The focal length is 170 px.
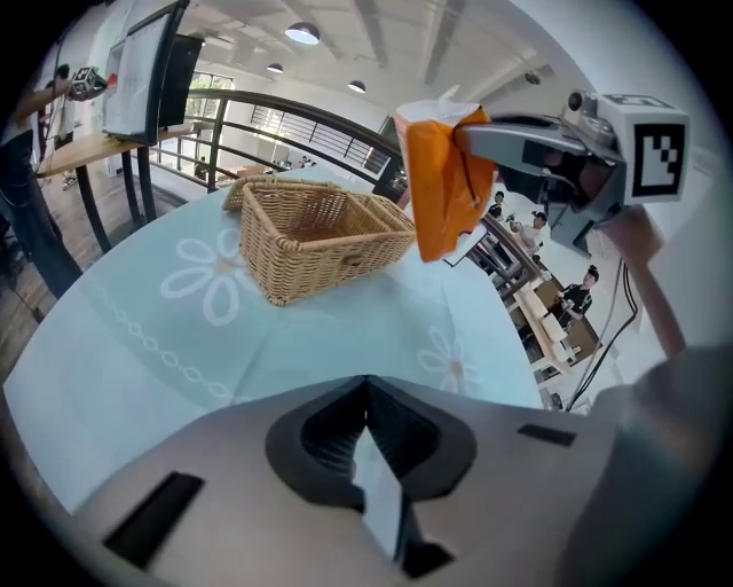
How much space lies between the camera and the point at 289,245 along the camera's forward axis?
12.9cm

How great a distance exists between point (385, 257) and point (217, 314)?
0.848 feet

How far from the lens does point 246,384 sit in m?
0.12

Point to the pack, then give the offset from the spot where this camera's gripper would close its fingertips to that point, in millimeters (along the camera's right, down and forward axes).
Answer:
(446, 185), offset (69, -157, 32)

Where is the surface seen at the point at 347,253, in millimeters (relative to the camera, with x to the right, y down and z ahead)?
(-21, -44, 194)

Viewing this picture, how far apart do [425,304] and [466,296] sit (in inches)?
8.98

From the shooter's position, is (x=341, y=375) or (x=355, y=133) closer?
(x=341, y=375)

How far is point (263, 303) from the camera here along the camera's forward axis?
178 mm

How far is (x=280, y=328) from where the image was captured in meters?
0.17

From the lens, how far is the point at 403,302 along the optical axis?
30.3 centimetres

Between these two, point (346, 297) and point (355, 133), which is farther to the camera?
point (355, 133)

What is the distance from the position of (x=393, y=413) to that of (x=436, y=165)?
177 millimetres

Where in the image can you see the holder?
(322, 235)

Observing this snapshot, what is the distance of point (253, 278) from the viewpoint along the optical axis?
0.19 metres

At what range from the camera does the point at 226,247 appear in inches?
7.66

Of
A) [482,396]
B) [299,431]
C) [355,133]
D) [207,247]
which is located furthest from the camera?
[355,133]

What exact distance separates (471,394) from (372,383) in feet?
0.81

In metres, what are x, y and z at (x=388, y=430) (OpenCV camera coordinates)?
(0.012, 0.074, 0.077)

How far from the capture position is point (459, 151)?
0.12 meters
